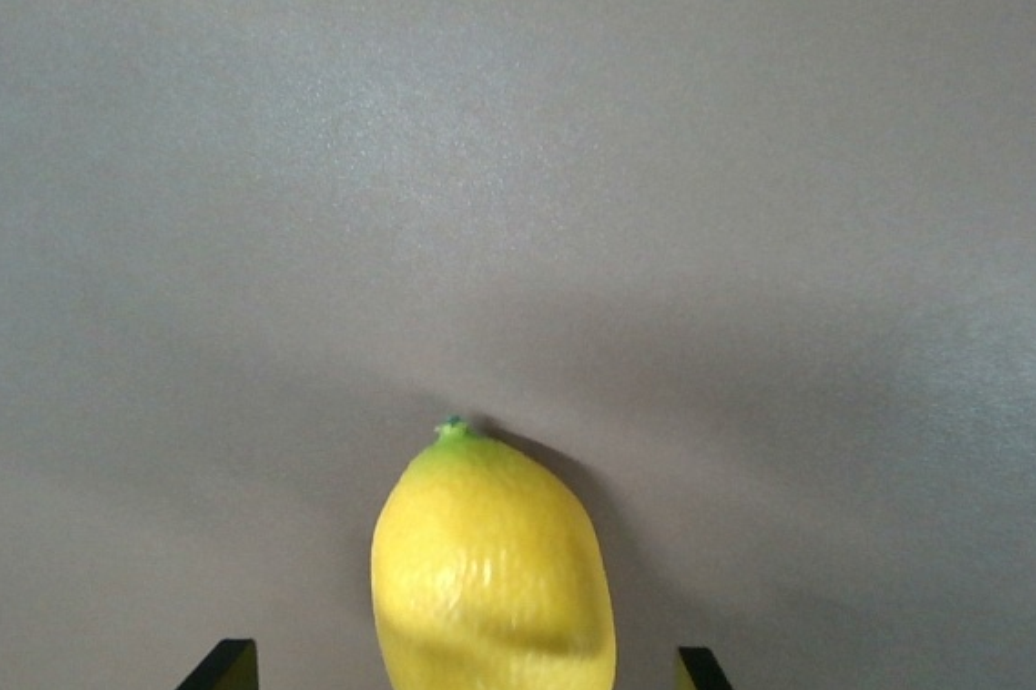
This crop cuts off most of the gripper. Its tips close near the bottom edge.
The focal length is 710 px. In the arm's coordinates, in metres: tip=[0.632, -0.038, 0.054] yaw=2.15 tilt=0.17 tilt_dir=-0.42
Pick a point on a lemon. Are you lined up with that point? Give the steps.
Lemon: pixel (494, 596)
Where the gripper would land: (467, 680)
Error right in the picture ~ 0.006 m
Error up in the picture ~ 0.021 m
Picture right, in the arm's axes = (cos(yaw), sin(yaw)) = (cos(2.15), sin(2.15)) = (-0.547, 0.837)
Picture up, in the arm's axes = (-sin(yaw), cos(yaw)) = (-0.837, -0.547)
Move = error right * picture right + error up * picture up = 0.006 * (-0.547, 0.837) + 0.021 * (-0.837, -0.547) = (-0.021, -0.006) m
Goal = tip + move = (0.632, -0.038) + (-0.021, -0.006) = (0.611, -0.044) m
Length of the move = sqrt((-0.021)**2 + (-0.006)**2) = 0.022 m
Lined up (within 0.02 m)? 0.022 >= 0.02, so no
